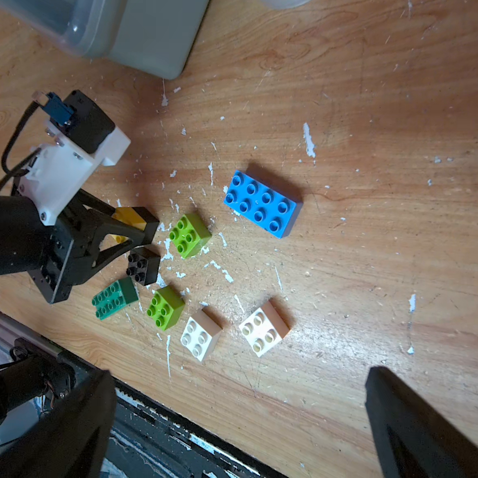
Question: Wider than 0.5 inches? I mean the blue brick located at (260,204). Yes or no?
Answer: Yes

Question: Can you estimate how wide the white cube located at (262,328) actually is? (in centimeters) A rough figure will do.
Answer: 4 centimeters

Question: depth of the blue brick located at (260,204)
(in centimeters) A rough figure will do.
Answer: 24 centimeters

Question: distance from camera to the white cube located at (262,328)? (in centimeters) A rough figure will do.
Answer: 24 centimeters

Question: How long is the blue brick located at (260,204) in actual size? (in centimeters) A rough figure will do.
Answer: 7 centimeters

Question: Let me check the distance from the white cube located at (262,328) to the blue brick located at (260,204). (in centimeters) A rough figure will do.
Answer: 10 centimeters

